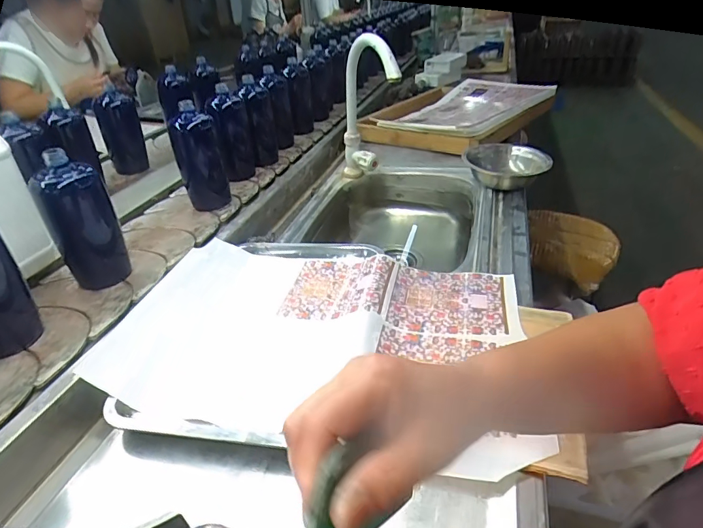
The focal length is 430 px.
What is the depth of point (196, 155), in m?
0.78
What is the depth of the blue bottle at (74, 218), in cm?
60.4
